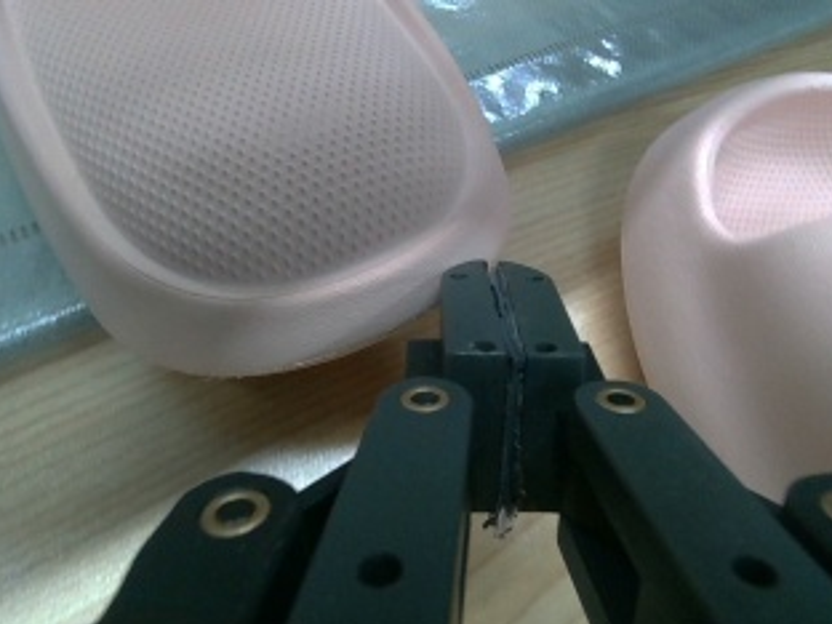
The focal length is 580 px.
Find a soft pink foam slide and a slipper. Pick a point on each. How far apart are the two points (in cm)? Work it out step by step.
Soft pink foam slide: pixel (820, 233), depth ≈ 9.6 cm
Slipper: pixel (254, 153), depth ≈ 9.9 cm
Offset across the image ≈ 9.6 cm
Depth offset = 9.9 - 9.6 = 0.3 cm
Total distance = sqrt(offset across the image^2 + depth offset^2) = sqrt(9.6^2 + 0.3^2) = 9.6 cm
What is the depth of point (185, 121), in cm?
10.0
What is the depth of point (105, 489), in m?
0.110
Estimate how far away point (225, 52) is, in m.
0.108
